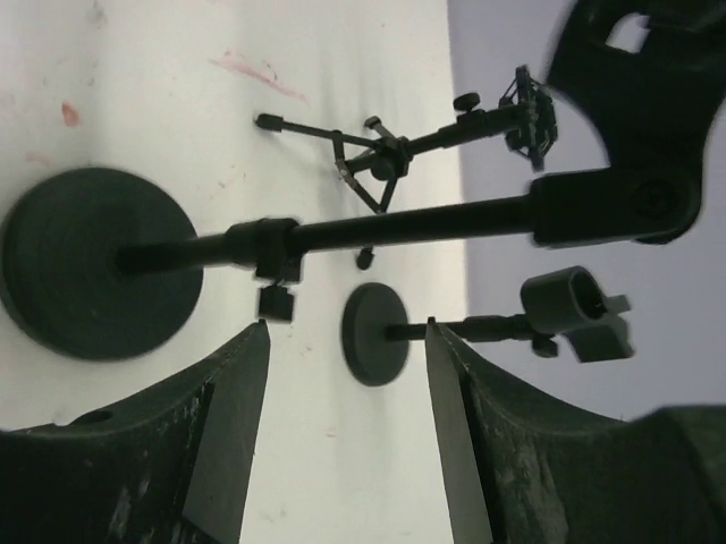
From the viewpoint of this photo, pixel (590, 67) is 13 cm away.
From pixel (382, 304) to pixel (478, 520) it is 40 cm.
The camera is separated from pixel (203, 311) by 31 cm.
